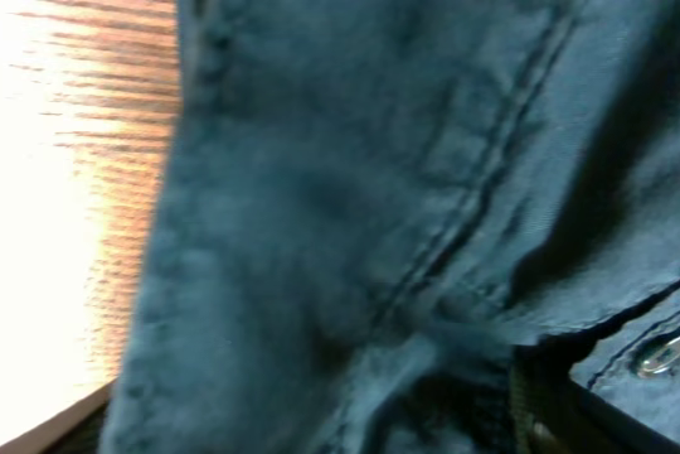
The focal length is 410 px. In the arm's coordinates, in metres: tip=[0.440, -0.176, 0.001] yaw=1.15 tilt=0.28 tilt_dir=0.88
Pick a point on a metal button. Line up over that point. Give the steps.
Metal button: at (670, 348)
Where the gripper would land: (341, 372)
Gap right in the image ≈ 0.072 m
Gap up in the image ≈ 0.007 m
Image right, in the arm's axes = (cos(yaw), sin(yaw)) = (cos(1.15), sin(1.15)) = (0.408, 0.913)
Image up, in the arm's axes = (-sin(yaw), cos(yaw)) = (-0.913, 0.408)
Move = gap right * image right + gap up * image up = 0.072 * (0.408, 0.913) + 0.007 * (-0.913, 0.408) = (0.023, 0.069) m
Target = tip + move = (0.440, -0.176) + (0.023, 0.069) = (0.463, -0.107) m
Length of the move = sqrt(0.023^2 + 0.069^2) = 0.073 m
Already lined up (within 0.02 m)? 0.073 >= 0.02, so no
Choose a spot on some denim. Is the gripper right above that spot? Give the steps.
Denim: at (455, 184)
Where the gripper would land: (341, 372)
Gap right in the image ≈ 0.019 m
Gap up in the image ≈ 0.047 m
Image right, in the arm's axes = (cos(yaw), sin(yaw)) = (cos(1.15), sin(1.15)) = (0.408, 0.913)
Image up, in the arm's axes = (-sin(yaw), cos(yaw)) = (-0.913, 0.408)
Move = gap right * image right + gap up * image up = 0.019 * (0.408, 0.913) + 0.047 * (-0.913, 0.408) = (-0.035, 0.037) m
Target = tip + move = (0.440, -0.176) + (-0.035, 0.037) = (0.405, -0.139) m
Length of the move = sqrt((-0.035)^2 + 0.037^2) = 0.051 m
Lined up (within 0.02 m)? 0.051 >= 0.02, so no
